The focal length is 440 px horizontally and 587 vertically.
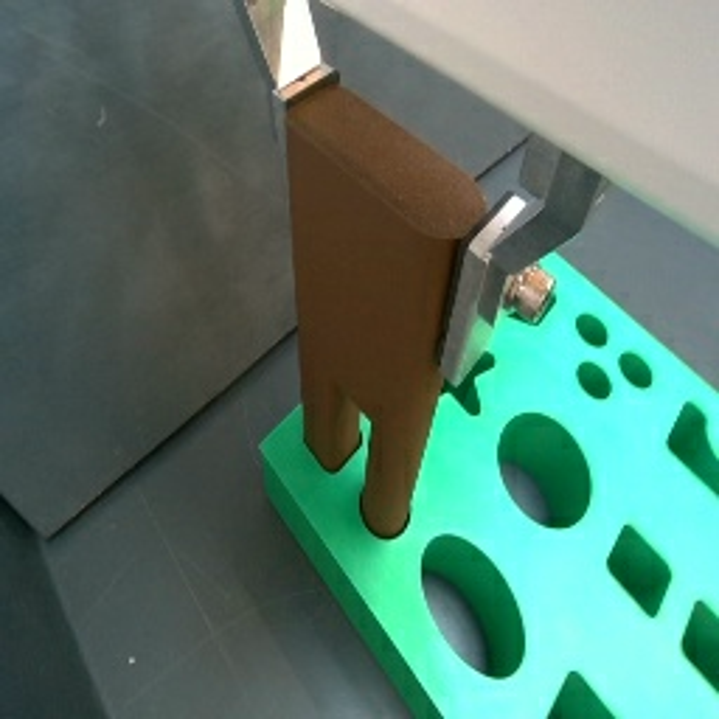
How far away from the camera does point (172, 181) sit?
10.45 inches

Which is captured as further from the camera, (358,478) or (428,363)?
(358,478)

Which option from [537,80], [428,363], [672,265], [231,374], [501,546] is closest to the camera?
[537,80]

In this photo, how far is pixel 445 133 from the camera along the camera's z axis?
0.400 m

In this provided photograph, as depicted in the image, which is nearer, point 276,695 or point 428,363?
point 428,363

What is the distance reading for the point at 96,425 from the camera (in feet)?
0.846

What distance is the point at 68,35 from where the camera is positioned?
22.6 centimetres

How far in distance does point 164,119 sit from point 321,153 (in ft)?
0.585

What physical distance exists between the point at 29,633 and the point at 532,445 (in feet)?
0.924

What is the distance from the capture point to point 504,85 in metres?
0.072

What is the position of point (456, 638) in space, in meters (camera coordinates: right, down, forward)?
(0.059, 0.117, 0.246)

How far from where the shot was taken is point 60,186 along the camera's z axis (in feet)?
0.763

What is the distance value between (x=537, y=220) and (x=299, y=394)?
23.2 cm

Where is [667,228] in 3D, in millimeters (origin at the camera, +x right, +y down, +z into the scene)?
(311, -99, 429)

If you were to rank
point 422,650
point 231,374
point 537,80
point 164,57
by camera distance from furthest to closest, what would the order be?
point 231,374
point 164,57
point 422,650
point 537,80

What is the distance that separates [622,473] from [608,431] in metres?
0.020

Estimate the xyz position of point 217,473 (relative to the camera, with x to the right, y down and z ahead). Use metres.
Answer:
(-0.086, 0.053, 0.282)

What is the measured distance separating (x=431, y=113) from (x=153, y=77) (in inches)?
9.13

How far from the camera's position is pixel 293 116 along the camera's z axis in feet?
0.429

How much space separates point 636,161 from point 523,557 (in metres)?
0.189

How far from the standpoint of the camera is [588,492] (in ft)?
0.799

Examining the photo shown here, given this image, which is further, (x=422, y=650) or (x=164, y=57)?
(x=164, y=57)

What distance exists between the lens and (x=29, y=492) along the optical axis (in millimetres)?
243
